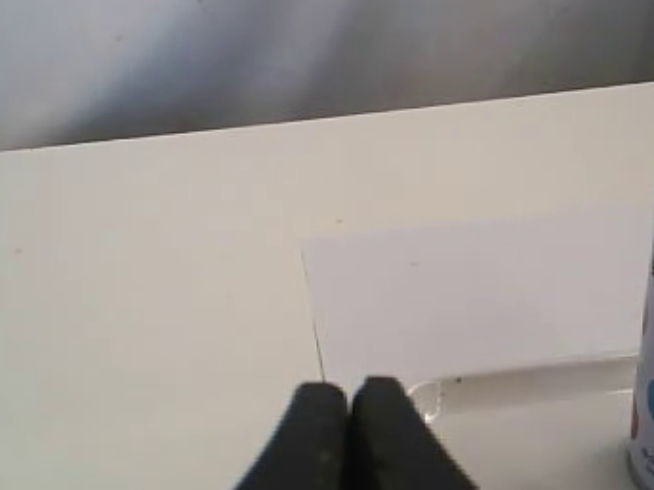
**Question:** please estimate depth for the surface at <553, 334>
(Unit: millimeters) Tell me briefly.
**Answer:** 462 millimetres.

**Question:** What's the range from the camera to the surface at <590, 468> in millimeters? Answer in a sentence.
**Answer:** That's 383 millimetres.

**Question:** Give me the range from the camera to the surface at <187, 489>. (Unit: millimeters) Tell me briefly.
**Answer:** 390 millimetres from the camera.

